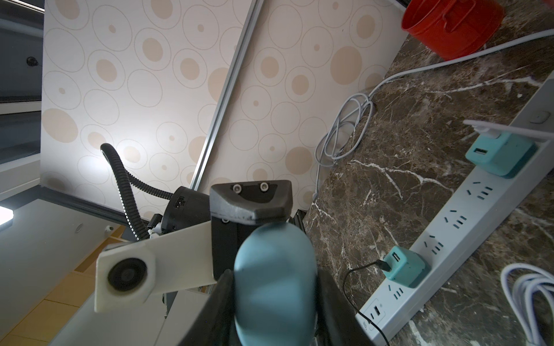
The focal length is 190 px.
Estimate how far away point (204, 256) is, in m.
0.164
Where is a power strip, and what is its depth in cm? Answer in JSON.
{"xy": [487, 196], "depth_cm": 22.9}
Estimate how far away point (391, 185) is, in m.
0.407
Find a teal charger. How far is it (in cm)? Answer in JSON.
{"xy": [410, 268], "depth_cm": 24.9}
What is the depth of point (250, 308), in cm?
8.0
